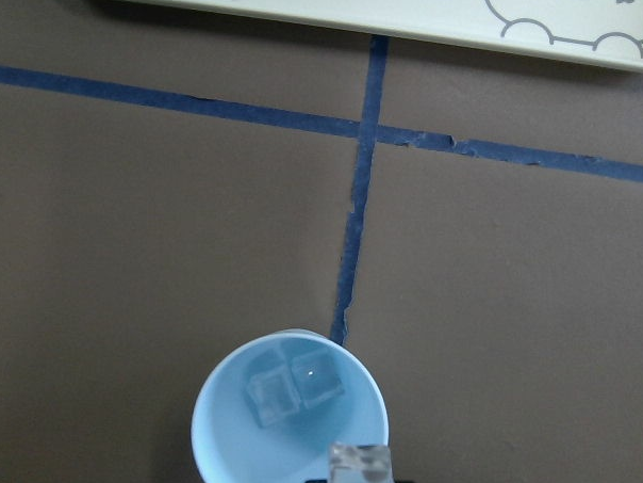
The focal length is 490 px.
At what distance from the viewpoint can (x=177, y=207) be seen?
276 mm

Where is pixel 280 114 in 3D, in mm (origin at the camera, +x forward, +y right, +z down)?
(279, -23, -72)

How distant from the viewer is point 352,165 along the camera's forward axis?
0.918 ft

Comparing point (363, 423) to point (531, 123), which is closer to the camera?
point (363, 423)

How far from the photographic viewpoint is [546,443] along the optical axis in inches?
10.93

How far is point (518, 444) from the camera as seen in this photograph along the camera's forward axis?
0.909 feet

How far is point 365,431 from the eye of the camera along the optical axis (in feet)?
0.716

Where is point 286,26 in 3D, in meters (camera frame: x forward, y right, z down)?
(0.281, -0.020, -0.123)

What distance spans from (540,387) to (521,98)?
165 mm

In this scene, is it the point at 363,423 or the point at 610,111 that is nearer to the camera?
the point at 363,423

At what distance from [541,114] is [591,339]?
0.432ft

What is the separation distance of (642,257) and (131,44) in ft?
1.037

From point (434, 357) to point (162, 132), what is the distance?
0.652 feet

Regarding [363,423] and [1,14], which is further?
[1,14]

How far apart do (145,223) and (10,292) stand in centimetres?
8.3

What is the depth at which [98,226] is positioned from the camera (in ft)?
0.899

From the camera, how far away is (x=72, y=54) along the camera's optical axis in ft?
0.907

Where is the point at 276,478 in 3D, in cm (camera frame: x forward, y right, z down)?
(22.7, -2.1, 11.0)

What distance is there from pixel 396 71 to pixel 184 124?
0.124 meters

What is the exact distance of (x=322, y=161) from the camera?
279mm

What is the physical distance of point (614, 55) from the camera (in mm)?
286
